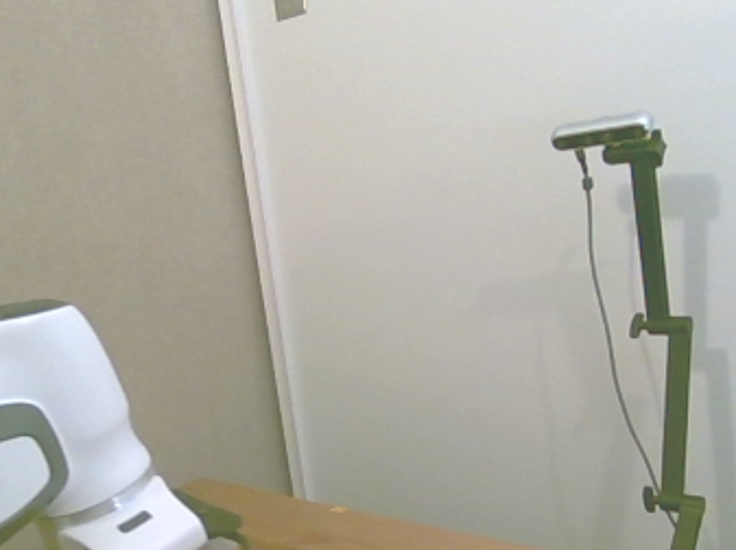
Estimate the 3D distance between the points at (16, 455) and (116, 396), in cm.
8.6
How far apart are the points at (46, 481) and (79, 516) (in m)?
0.050
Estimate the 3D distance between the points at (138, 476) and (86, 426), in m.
0.055
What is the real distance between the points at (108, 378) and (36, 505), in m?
0.095
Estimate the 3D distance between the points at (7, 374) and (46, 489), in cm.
7.3
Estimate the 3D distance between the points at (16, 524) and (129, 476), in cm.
8.5
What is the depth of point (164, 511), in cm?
55.8
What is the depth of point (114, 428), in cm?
55.6
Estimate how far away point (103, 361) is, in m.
0.557
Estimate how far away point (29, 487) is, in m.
0.500
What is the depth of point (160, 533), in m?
0.540
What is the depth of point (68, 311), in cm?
54.6
